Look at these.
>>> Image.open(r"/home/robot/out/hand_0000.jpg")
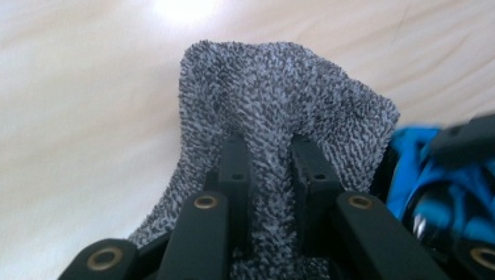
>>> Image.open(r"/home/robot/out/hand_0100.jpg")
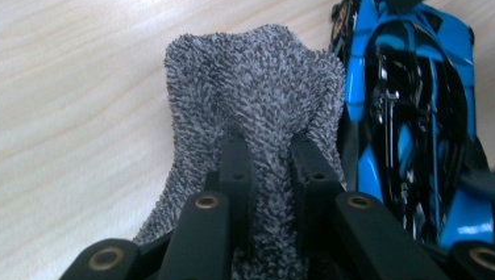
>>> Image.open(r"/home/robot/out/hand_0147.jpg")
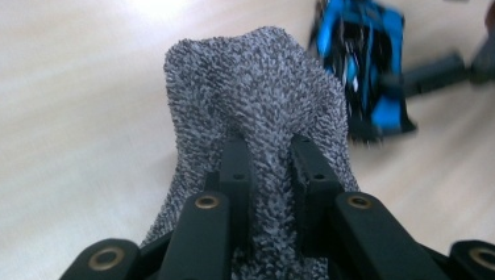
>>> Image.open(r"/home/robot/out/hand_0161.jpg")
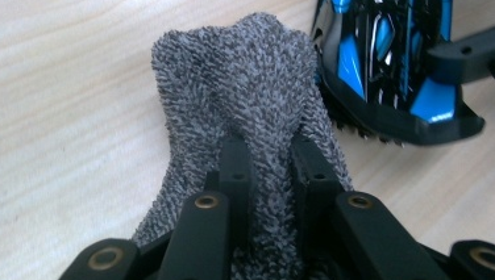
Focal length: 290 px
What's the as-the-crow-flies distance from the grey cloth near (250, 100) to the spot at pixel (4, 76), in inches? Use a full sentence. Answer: In the real scene, the grey cloth near (250, 100) and the spot at pixel (4, 76) are separated by 5 in, point to point.
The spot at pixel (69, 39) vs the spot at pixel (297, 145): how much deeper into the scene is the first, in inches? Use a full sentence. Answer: The distance from the camera to the spot at pixel (69, 39) exceeds that to the spot at pixel (297, 145) by 2 in.
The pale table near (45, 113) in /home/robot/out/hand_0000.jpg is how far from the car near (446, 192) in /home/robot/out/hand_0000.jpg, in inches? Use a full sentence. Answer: The car near (446, 192) in /home/robot/out/hand_0000.jpg and the pale table near (45, 113) in /home/robot/out/hand_0000.jpg sit about 7 in from each other.
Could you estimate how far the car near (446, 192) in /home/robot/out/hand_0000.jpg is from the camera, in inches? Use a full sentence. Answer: Measured from the camera, the car near (446, 192) in /home/robot/out/hand_0000.jpg is 5 in away.
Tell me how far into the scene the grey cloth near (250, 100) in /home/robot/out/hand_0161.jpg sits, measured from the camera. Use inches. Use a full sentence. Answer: The grey cloth near (250, 100) in /home/robot/out/hand_0161.jpg is at a depth of 3 in.
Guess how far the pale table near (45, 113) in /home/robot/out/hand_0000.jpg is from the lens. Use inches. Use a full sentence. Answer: The camera's distance to the pale table near (45, 113) in /home/robot/out/hand_0000.jpg comes out to 5 in.
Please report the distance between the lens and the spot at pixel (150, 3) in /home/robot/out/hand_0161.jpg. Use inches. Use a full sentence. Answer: Relative to the camera, the spot at pixel (150, 3) in /home/robot/out/hand_0161.jpg sits at a depth of 6 in.
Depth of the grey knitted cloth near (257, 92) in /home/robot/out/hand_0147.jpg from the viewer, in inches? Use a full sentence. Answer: Along the camera's viewing axis, the grey knitted cloth near (257, 92) in /home/robot/out/hand_0147.jpg is 3 in out.
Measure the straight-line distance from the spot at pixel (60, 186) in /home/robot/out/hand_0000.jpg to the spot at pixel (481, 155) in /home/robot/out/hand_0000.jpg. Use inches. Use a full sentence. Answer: A string stretched from the spot at pixel (60, 186) in /home/robot/out/hand_0000.jpg to the spot at pixel (481, 155) in /home/robot/out/hand_0000.jpg would measure 7 in.
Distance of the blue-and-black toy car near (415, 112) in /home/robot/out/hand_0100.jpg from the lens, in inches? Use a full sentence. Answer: From where the picture was taken, the blue-and-black toy car near (415, 112) in /home/robot/out/hand_0100.jpg is about 4 in away.
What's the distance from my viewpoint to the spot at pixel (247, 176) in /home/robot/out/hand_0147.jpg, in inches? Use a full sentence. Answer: In camera coordinates, the spot at pixel (247, 176) in /home/robot/out/hand_0147.jpg has a depth of 3 in.
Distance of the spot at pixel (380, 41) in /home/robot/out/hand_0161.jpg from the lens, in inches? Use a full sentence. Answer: Measured from the camera, the spot at pixel (380, 41) in /home/robot/out/hand_0161.jpg is 5 in away.
